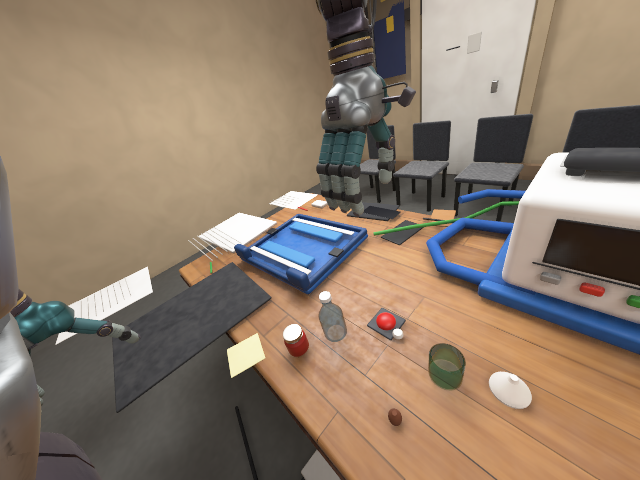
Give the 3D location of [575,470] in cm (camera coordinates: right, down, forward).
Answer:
(53.5, 48.3, 50.0)

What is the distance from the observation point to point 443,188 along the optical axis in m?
2.998

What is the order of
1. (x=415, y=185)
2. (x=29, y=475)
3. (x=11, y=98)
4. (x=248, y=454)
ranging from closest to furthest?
1. (x=29, y=475)
2. (x=248, y=454)
3. (x=11, y=98)
4. (x=415, y=185)

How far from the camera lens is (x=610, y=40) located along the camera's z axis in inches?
82.71

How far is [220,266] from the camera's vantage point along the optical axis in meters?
1.474

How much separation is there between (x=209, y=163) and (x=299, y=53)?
7.214 feet

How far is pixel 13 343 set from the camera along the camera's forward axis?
0.249 feet

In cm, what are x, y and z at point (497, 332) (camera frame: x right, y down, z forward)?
(57.2, 29.8, 76.9)

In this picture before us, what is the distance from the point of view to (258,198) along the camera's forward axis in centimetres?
376.9

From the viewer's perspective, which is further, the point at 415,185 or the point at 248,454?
the point at 415,185

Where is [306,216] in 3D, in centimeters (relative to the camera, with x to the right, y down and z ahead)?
(-9.3, -16.2, 164.7)

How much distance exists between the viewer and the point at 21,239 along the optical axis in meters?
2.214

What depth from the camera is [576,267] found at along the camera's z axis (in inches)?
25.85

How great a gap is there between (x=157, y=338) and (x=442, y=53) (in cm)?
391.1

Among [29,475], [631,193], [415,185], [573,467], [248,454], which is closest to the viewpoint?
[29,475]

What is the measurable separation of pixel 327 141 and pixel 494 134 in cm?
269.7

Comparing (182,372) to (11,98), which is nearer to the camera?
(182,372)

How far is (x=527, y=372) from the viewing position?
2.169 feet

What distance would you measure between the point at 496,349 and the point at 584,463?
0.264m

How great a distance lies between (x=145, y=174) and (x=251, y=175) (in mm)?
1315

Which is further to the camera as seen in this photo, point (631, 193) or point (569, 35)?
point (569, 35)

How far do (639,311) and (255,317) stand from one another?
3.955ft

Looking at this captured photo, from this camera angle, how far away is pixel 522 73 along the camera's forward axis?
2.575m
